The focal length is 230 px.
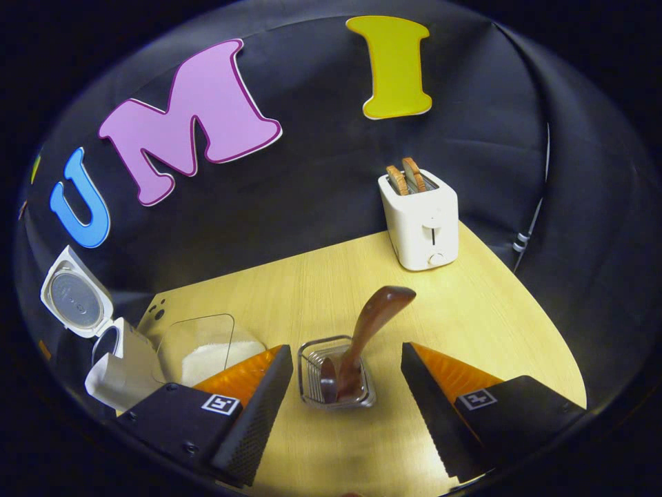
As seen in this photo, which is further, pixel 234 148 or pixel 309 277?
pixel 309 277

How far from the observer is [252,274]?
0.606m

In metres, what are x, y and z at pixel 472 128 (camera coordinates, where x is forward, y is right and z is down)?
(0.367, 0.323, -0.320)

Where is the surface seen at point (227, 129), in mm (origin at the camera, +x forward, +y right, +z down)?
(315, -188, -244)

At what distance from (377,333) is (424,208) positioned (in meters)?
0.250

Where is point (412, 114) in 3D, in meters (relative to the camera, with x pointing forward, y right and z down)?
(0.361, 0.165, -0.319)

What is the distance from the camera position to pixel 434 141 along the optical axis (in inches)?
16.13

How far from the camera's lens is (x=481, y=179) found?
1.468ft

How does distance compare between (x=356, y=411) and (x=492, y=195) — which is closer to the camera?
(x=356, y=411)

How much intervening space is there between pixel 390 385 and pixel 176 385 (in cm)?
29.2

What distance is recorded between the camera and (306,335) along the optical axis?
38.5cm

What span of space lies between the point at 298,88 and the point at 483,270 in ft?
1.712

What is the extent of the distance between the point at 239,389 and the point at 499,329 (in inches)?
14.50

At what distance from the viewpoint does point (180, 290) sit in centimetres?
65.1

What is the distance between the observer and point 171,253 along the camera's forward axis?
523 millimetres

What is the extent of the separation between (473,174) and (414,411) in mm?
576

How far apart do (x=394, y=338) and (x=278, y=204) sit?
390 mm

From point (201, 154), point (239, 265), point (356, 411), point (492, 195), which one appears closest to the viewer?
point (356, 411)

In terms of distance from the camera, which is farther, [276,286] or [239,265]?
[239,265]

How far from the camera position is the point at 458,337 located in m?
0.281

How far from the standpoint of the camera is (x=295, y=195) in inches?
18.70

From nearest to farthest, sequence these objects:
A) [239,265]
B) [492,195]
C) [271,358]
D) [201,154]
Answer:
1. [271,358]
2. [201,154]
3. [492,195]
4. [239,265]

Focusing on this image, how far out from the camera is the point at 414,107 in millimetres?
347
